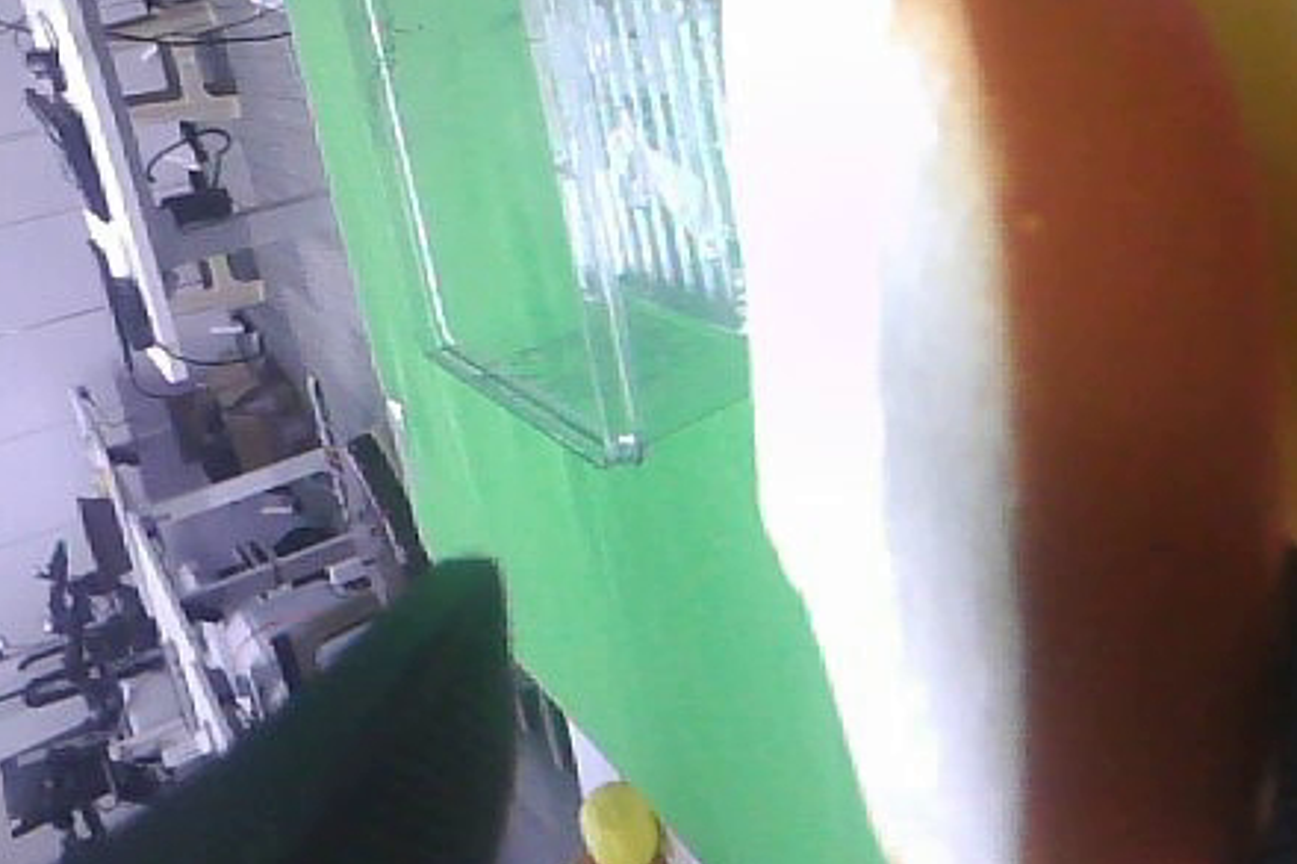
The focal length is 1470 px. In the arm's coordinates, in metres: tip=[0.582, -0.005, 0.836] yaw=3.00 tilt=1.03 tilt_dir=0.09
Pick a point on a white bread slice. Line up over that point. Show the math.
White bread slice: pixel (1000, 184)
Where the gripper would land: (1294, 422)
Error right in the picture ≈ 0.006 m, ignoring height (the point only appears left of the landing spot because of the viewpoint)
Error up in the picture ≈ 0.043 m
Picture right, in the arm's axes = (cos(yaw), sin(yaw)) = (cos(3.00), sin(3.00)) = (-0.990, 0.141)
Picture up, in the arm's axes = (-sin(yaw), cos(yaw)) = (-0.141, -0.990)
Move = error right * picture right + error up * picture up = 0.006 * (-0.990, 0.141) + 0.043 * (-0.141, -0.990) = (-0.012, -0.042) m
Goal = tip + move = (0.582, -0.005) + (-0.012, -0.042) = (0.570, -0.047) m
Length of the move = sqrt((-0.012)^2 + (-0.042)^2) = 0.044 m
Lined up to begin with (within 0.02 m)? 0.044 >= 0.02, so no
